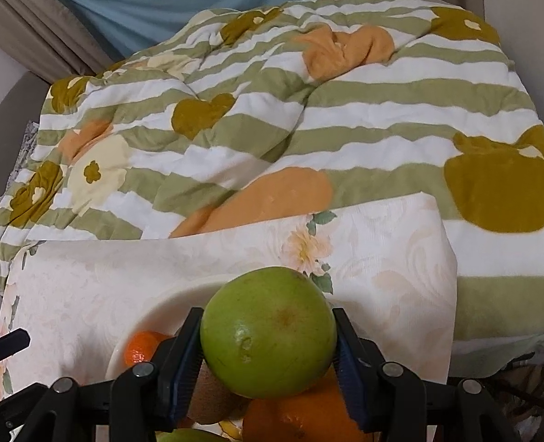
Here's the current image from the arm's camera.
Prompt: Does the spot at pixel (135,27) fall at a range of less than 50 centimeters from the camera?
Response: No

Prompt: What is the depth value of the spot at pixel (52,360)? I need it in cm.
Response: 22.8 centimeters

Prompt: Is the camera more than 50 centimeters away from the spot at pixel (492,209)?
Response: No

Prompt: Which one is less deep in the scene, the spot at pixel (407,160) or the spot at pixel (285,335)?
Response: The spot at pixel (285,335)

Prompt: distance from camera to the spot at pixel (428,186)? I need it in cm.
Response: 29.4 centimeters

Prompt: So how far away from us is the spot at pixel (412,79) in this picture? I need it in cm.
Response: 45.2 centimeters

